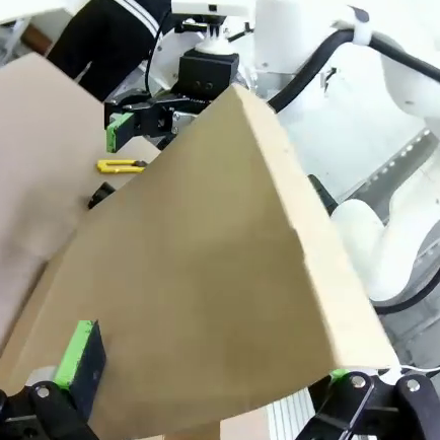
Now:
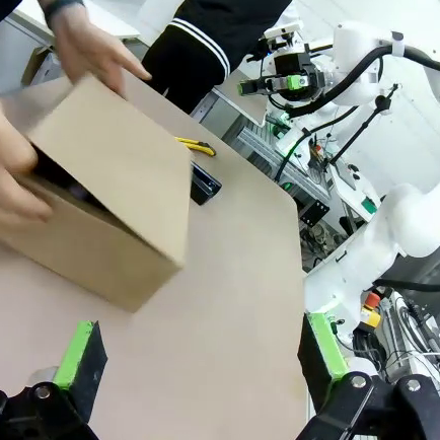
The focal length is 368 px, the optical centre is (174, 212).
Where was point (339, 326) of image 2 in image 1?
hidden
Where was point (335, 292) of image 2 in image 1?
hidden
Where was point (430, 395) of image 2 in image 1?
on the gripper
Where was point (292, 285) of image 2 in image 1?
hidden
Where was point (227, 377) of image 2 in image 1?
out of view
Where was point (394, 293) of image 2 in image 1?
hidden
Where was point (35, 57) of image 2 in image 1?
out of view
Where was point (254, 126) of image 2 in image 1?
hidden
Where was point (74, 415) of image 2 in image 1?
on the gripper
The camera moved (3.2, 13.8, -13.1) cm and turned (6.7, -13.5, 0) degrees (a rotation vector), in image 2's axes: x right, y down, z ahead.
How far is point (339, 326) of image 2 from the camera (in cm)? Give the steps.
In image 1: hidden, so can't triangulate
Depth ≈ 80.8 cm
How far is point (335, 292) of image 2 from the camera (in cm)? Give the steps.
In image 1: hidden, so can't triangulate
Depth ≈ 77.2 cm
